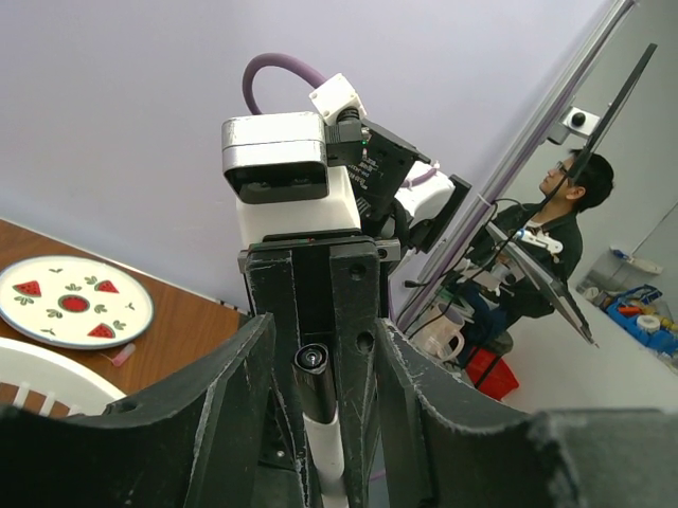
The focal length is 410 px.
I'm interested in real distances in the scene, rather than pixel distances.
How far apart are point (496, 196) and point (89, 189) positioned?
0.77m

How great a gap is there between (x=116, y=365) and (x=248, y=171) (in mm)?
516

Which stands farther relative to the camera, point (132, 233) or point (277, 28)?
point (132, 233)

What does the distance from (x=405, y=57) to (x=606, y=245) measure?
2.53 m

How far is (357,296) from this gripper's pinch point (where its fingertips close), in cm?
4.1

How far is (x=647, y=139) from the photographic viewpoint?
7.772 feet

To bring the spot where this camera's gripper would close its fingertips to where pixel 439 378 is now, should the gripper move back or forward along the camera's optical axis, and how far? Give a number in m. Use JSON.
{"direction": "back", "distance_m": 0.060}

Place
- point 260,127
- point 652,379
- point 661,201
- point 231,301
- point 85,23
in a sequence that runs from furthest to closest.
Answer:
point 661,201 → point 652,379 → point 231,301 → point 85,23 → point 260,127

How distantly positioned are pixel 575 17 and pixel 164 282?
0.87 metres

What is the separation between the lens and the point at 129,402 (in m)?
0.07

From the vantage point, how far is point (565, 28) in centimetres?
70.6

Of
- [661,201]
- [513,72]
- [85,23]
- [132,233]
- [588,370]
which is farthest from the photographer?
[661,201]

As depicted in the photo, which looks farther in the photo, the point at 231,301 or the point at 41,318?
the point at 231,301

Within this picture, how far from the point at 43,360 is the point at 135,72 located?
0.52 meters

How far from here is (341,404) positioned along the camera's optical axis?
179 mm

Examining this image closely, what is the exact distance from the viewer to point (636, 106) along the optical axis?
227.6 centimetres

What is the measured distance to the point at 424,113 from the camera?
750 millimetres

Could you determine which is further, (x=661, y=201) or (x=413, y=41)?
(x=661, y=201)

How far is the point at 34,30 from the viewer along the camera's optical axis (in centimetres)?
63.3

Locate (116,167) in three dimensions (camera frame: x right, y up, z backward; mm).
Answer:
(-413, 161, -735)

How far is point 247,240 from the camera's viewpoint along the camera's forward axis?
20.4 cm

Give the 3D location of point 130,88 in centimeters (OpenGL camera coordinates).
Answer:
(-35.9, 28.2, -68.2)

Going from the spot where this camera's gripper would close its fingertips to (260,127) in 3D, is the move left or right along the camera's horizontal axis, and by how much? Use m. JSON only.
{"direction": "left", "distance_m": 0.026}

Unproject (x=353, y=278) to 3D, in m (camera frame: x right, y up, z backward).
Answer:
(0.003, -0.010, -0.185)

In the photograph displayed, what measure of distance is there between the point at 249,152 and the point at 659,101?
2894 mm

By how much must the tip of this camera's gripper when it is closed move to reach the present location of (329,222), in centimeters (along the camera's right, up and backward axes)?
(0.0, 4.1, -5.4)

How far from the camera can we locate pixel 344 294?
18.6 centimetres
